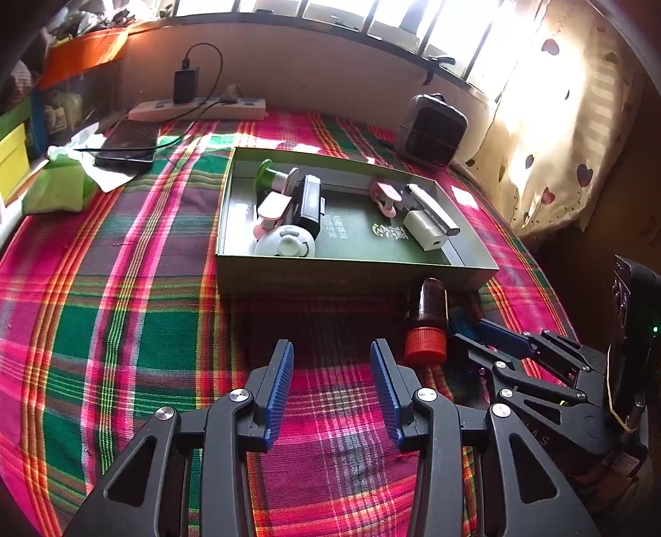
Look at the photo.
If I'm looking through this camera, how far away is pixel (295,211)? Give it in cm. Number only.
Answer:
19.4
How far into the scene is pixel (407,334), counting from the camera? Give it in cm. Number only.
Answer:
15.9
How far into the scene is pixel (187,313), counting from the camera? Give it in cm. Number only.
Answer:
13.9
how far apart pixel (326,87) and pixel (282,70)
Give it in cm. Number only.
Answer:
10.7
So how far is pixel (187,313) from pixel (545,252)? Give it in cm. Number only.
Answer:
113.7
